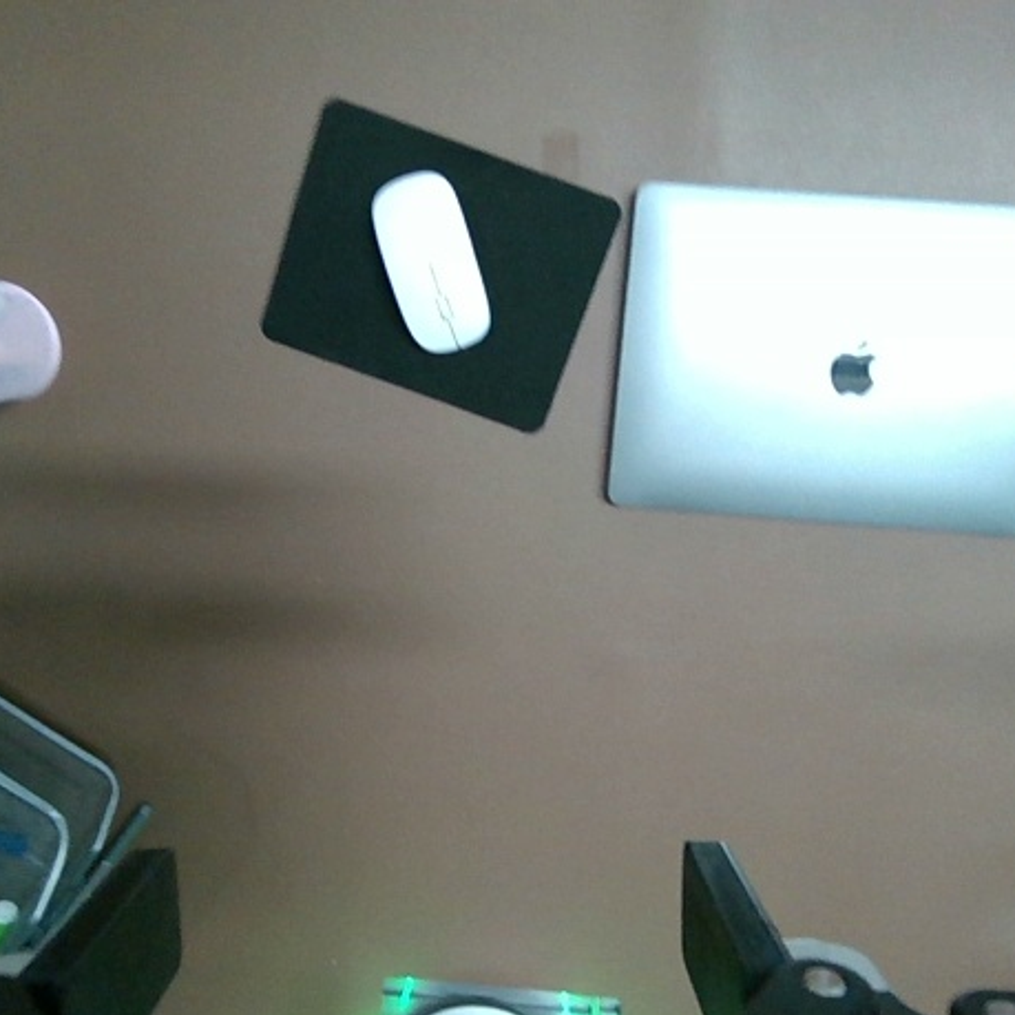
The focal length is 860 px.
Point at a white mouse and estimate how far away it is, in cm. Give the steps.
Position in the image: (421, 226)
Endpoints: (405, 176), (456, 350)
Span in the image = sqrt((456 - 405)^2 + (350 - 176)^2) = 181 px
Actual span: about 11.3 cm
Depth = focal length * actual span / span in the image = 860 * 11.3 / 181 = 53.7 cm
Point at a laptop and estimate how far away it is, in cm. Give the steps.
Position in the image: (843, 359)
Endpoints: (849, 523), (873, 199)
Span in the image = sqrt((873 - 849)^2 + (523 - 199)^2) = 325 px
Actual span: about 21.0 cm
Depth = focal length * actual span / span in the image = 860 * 21.0 / 325 = 55.6 cm
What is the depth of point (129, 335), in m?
0.596
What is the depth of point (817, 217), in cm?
54.2
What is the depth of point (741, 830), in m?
0.653
